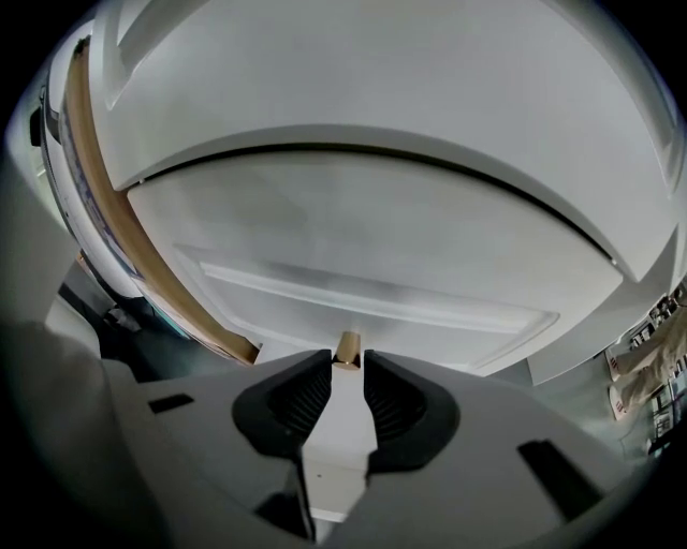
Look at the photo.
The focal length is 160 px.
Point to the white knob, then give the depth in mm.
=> I don't see the white knob anywhere in the frame.
At which pixel can you see a small brass knob, and how far away, in mm?
=> (346, 349), 113 millimetres
